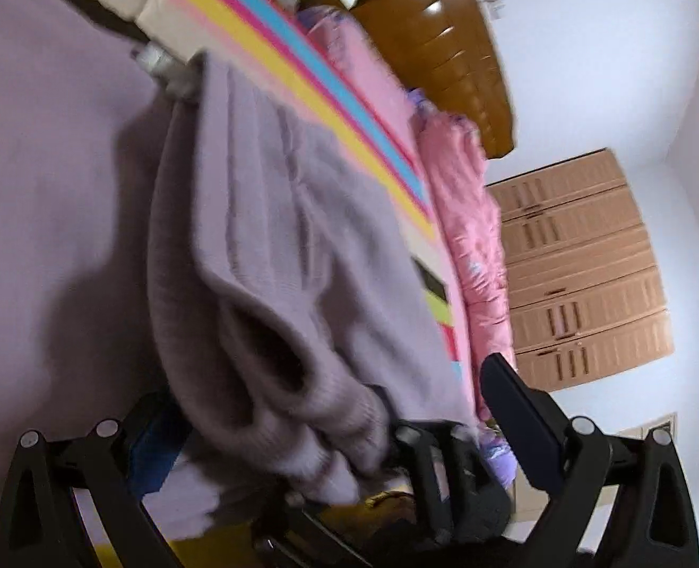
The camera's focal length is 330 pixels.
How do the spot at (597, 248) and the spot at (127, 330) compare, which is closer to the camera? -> The spot at (127, 330).
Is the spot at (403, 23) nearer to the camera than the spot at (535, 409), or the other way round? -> The spot at (535, 409).
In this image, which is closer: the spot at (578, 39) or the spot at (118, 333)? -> The spot at (118, 333).
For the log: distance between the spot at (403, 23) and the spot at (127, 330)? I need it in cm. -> 159.0 cm.
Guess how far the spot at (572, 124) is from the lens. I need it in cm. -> 198.7 cm.
